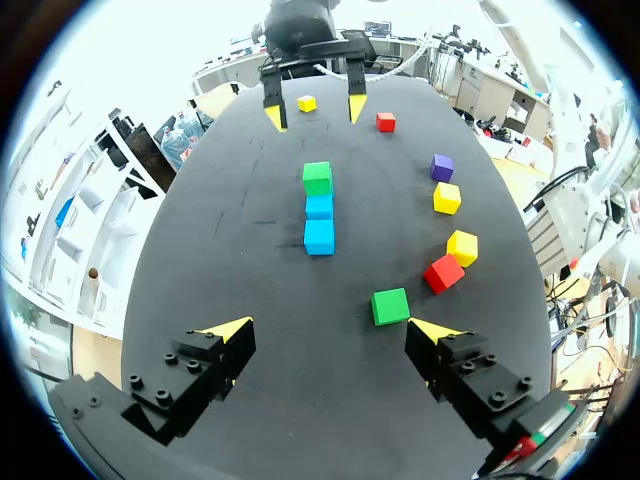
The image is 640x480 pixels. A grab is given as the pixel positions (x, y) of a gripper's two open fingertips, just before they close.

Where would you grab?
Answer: [[371, 125], [397, 125]]

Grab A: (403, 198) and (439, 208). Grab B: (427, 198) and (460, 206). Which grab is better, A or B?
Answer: B

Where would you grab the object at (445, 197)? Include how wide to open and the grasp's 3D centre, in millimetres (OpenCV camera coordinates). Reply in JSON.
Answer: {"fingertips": [[428, 208], [462, 205]], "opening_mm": 59, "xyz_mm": [162, -52, 256]}

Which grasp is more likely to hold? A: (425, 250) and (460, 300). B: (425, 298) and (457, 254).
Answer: A

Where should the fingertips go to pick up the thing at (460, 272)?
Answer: [[426, 248], [449, 309]]

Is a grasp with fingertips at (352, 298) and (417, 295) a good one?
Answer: Yes

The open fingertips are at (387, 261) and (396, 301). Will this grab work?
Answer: No

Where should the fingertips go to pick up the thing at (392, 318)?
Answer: [[362, 314], [412, 305]]

